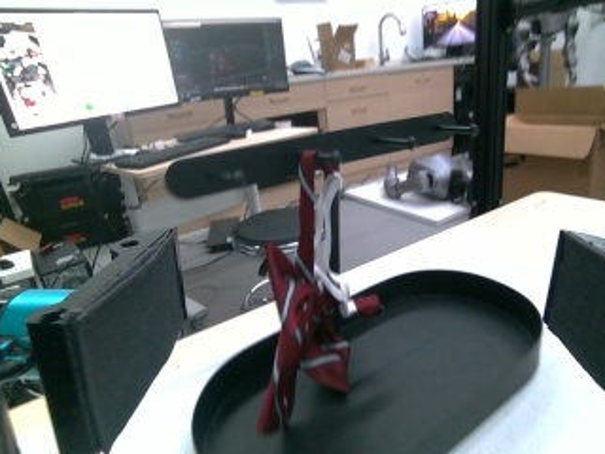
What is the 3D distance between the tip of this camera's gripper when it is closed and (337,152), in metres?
0.179

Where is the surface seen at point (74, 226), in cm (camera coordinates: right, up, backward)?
(-134.5, 0.6, -249.0)

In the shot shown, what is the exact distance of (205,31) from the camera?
1.715 m

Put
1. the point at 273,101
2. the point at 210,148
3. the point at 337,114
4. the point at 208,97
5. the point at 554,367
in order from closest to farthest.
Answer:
the point at 554,367 < the point at 210,148 < the point at 208,97 < the point at 273,101 < the point at 337,114

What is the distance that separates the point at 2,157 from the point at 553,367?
2.984 m

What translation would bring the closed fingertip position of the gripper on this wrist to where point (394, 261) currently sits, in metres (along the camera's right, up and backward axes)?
(0.107, -0.039, -0.430)

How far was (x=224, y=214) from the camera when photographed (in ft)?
8.599

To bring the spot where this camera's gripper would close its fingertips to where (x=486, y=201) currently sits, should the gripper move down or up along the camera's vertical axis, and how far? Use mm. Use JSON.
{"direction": "up", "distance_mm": 102}

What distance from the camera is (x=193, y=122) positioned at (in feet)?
7.944

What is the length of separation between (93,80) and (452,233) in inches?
54.15

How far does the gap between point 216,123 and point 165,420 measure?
231.3 centimetres

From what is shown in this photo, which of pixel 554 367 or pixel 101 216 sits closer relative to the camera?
pixel 554 367

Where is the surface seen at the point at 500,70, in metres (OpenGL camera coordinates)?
(0.656, 0.518, -1.324)

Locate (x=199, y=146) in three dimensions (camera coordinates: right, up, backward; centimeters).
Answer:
(-37.5, 29.4, -152.4)

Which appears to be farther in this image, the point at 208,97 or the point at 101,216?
the point at 101,216

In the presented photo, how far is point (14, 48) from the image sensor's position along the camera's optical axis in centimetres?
128.3

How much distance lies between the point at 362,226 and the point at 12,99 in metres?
1.698

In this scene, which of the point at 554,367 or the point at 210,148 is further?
the point at 210,148

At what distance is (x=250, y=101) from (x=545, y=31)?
224.1 centimetres

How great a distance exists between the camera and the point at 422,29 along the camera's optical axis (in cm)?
334.0

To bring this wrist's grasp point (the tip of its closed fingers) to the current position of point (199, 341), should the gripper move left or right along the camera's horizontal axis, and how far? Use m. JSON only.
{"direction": "left", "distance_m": 0.118}

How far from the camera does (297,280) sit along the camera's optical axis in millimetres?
270

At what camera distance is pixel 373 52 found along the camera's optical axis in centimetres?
312.5

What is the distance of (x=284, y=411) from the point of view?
0.288m

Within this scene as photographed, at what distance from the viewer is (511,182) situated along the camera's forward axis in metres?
2.034

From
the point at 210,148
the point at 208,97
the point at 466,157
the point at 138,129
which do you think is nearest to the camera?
the point at 210,148

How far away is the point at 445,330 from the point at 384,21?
3.241 metres
